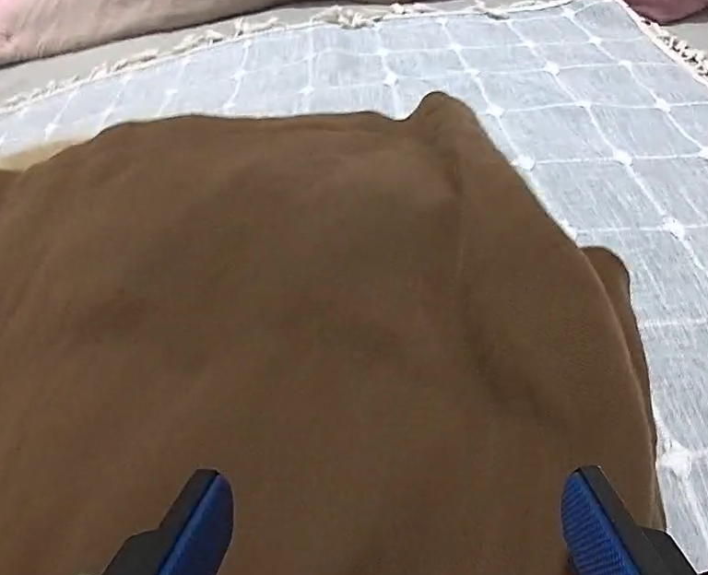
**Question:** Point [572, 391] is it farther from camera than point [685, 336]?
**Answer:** No

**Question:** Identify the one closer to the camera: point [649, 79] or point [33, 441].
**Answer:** Point [33, 441]

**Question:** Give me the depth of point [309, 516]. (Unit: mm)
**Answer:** 164 mm

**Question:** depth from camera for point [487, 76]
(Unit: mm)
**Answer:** 444 mm

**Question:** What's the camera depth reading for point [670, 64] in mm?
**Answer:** 438 mm

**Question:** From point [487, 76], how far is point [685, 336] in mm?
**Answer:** 294 mm

